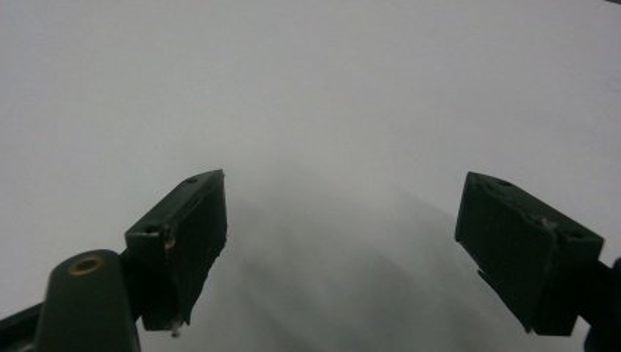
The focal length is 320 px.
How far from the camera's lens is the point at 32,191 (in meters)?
0.144

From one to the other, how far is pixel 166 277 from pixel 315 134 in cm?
12.1

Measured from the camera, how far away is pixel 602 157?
0.173m

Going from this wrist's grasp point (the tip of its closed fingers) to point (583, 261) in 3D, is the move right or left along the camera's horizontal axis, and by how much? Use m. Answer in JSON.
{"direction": "right", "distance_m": 0.048}

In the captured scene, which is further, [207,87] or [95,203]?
[207,87]

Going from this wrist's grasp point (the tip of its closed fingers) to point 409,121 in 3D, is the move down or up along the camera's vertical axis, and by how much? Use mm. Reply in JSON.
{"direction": "up", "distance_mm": 38}

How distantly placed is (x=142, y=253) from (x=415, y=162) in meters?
0.137

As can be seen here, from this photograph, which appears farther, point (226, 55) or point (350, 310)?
point (226, 55)

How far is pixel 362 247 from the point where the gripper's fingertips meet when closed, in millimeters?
39

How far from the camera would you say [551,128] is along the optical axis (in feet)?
0.604

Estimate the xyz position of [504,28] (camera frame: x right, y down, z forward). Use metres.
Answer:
(0.145, -0.109, 0.235)

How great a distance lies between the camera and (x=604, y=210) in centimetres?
15.3

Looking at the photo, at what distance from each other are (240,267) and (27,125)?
139 mm

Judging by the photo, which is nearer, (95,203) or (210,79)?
(95,203)

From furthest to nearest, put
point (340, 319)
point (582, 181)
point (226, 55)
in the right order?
point (226, 55) → point (582, 181) → point (340, 319)

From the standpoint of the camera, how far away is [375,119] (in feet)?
0.601

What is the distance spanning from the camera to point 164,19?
0.226 meters

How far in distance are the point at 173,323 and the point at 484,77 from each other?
0.726ft

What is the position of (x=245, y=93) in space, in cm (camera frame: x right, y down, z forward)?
(-3.8, -4.9, 18.9)

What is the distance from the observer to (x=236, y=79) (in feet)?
0.641

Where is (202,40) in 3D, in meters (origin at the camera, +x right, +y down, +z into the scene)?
(-0.073, -0.092, 0.215)

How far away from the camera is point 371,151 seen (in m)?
0.170

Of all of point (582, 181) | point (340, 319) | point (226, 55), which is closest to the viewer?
point (340, 319)

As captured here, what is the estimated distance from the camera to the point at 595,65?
0.215m

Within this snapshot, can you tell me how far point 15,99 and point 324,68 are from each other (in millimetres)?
176

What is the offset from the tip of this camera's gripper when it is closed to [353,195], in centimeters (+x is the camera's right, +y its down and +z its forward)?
(1.2, 0.3, 4.1)

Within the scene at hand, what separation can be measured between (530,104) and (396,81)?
0.272ft
